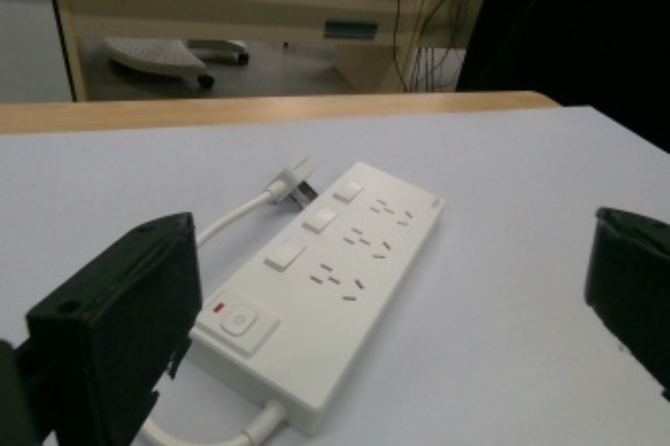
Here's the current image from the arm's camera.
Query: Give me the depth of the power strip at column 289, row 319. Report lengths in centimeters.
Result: Close to 24.1 cm.
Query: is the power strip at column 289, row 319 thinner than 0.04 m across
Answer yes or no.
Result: No
